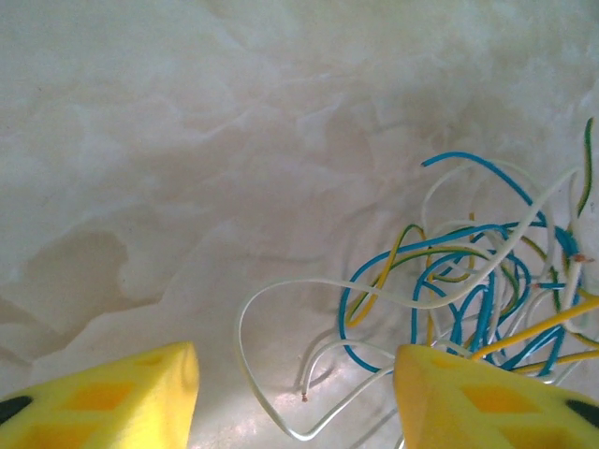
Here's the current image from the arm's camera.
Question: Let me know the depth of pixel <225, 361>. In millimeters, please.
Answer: Roughly 115 millimeters from the viewpoint.

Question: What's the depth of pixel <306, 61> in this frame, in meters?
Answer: It's roughly 0.137 meters from the lens.

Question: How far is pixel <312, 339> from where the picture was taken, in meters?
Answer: Somewhere near 0.129 meters.

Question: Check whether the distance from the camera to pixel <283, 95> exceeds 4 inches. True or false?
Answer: True.

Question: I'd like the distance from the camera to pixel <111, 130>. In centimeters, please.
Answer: The depth is 10.6 centimeters.

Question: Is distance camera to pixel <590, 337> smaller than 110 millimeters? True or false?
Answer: False.

